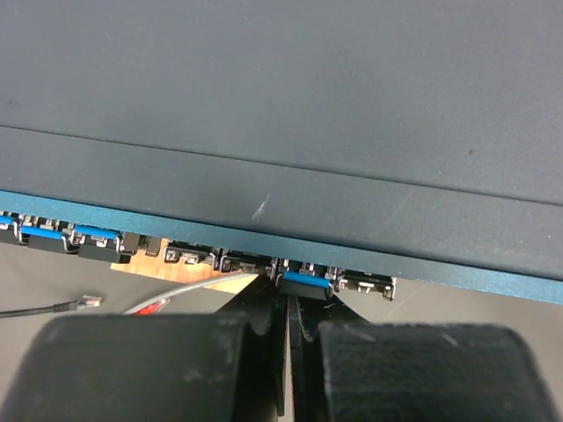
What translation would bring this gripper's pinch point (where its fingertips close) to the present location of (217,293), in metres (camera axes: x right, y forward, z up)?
(-0.074, 0.218, -0.068)

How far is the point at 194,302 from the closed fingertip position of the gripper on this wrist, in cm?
25.2

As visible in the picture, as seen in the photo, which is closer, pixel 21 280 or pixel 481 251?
pixel 481 251

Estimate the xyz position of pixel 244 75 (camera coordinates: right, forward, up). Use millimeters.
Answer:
(-10, 79, 32)

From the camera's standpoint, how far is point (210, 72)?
0.262 feet

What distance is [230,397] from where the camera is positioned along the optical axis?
35mm

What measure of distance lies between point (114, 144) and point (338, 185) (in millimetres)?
53

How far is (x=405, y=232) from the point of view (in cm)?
7.2

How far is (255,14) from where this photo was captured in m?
0.08

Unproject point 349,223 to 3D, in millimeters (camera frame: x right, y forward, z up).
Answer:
(14, 73, -3)

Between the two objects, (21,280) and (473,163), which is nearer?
(473,163)

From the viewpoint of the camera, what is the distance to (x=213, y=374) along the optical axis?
3.2 cm

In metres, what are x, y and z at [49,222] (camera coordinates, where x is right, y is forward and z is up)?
(-0.061, 0.088, -0.003)

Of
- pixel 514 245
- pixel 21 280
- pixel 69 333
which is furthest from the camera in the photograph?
pixel 21 280

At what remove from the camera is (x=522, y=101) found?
7.4 cm

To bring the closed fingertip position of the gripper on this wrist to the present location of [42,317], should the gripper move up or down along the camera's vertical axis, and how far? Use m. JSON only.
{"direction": "down", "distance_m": 0.098}

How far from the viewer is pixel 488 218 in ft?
0.23

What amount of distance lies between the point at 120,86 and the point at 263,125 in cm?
3.7

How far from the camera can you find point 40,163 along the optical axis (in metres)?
0.08

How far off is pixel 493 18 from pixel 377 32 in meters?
0.03

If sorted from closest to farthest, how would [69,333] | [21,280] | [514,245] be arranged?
[69,333], [514,245], [21,280]

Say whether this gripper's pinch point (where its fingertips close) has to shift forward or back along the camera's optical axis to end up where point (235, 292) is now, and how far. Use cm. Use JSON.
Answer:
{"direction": "forward", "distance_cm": 21.0}

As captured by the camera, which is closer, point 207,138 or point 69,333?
point 69,333

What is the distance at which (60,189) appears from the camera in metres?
0.08

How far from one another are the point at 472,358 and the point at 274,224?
0.161 feet

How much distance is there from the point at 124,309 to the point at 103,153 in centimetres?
34.1

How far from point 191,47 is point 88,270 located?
375 mm
